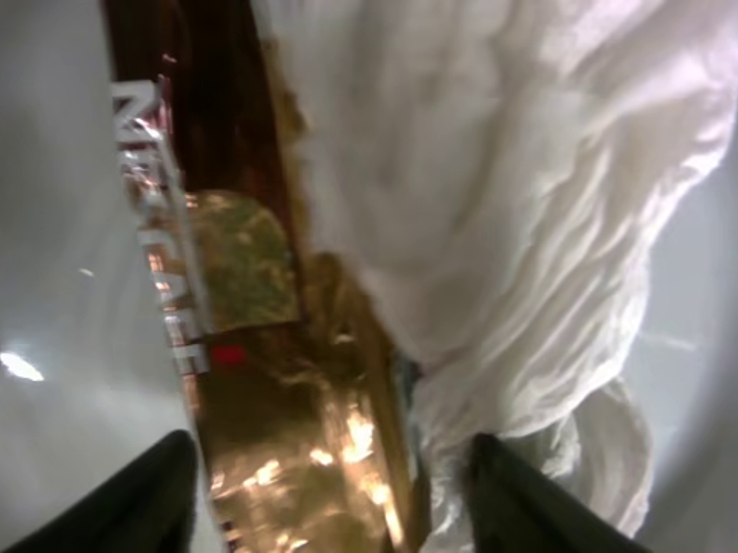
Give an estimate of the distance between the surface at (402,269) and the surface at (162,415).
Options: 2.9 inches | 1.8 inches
2.9 inches
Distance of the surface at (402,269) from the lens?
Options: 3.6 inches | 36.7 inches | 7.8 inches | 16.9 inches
3.6 inches
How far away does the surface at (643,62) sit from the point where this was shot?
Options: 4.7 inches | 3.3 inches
3.3 inches
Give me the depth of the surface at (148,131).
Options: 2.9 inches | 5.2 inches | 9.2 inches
2.9 inches
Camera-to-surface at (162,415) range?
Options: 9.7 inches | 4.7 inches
4.7 inches
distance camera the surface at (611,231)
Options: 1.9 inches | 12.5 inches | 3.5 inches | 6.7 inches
3.5 inches
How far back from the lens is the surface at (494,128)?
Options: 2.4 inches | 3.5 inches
3.5 inches
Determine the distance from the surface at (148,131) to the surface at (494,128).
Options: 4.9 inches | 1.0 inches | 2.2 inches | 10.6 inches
2.2 inches
